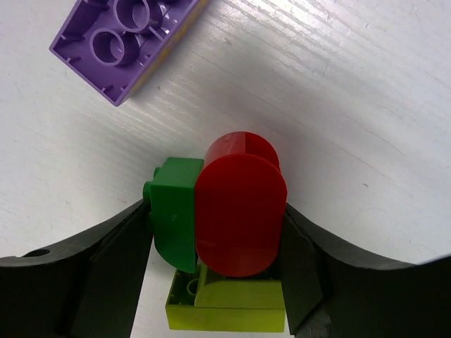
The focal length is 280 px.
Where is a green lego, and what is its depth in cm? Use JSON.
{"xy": [170, 193], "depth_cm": 11.4}
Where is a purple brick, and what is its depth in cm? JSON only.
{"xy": [113, 41], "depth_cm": 10.6}
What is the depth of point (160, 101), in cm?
13.2
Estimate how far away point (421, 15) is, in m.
0.112
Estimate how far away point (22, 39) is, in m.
0.123
